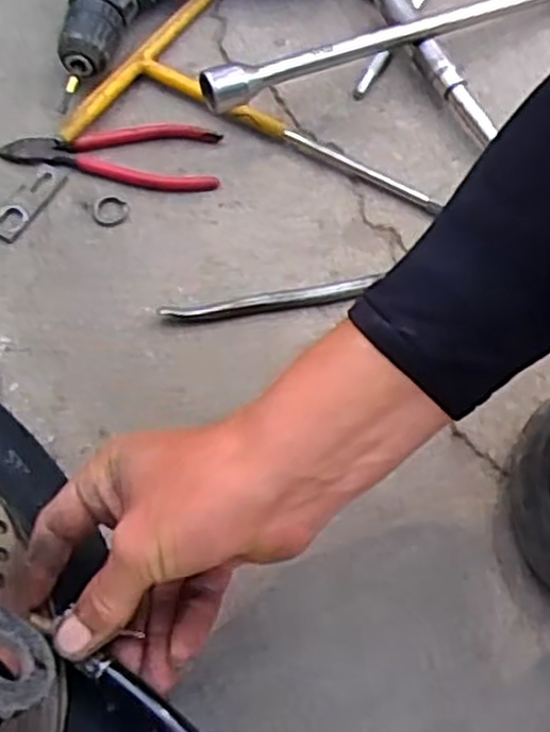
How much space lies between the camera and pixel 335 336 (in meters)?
0.33

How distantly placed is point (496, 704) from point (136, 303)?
0.31 m

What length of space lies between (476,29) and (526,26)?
0.04 meters

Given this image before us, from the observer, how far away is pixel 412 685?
43.9 cm

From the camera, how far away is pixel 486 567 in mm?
462

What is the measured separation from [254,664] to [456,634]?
108mm

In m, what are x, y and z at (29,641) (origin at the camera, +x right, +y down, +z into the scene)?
(-0.086, 0.096, 0.304)

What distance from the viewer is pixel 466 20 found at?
577 mm

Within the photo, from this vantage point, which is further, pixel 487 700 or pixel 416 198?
pixel 416 198

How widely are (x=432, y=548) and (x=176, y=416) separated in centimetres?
16.9

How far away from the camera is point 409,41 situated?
566mm

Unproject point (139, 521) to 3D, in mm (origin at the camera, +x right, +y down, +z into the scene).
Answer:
(-52, 60, 331)

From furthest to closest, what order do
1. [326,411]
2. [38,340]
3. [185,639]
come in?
[38,340]
[185,639]
[326,411]

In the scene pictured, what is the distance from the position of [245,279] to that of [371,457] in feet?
0.76

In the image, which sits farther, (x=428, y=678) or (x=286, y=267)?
(x=286, y=267)

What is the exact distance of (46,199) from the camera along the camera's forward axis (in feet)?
1.82

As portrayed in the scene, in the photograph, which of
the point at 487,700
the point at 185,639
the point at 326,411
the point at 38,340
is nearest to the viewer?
the point at 326,411

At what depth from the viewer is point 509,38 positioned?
0.60 metres

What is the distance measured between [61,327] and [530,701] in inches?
13.48

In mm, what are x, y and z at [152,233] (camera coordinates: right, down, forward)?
(-81, -89, 550)

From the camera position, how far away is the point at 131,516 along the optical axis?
0.33 m

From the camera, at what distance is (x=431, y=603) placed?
45.5 cm

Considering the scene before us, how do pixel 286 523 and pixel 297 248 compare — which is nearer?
pixel 286 523
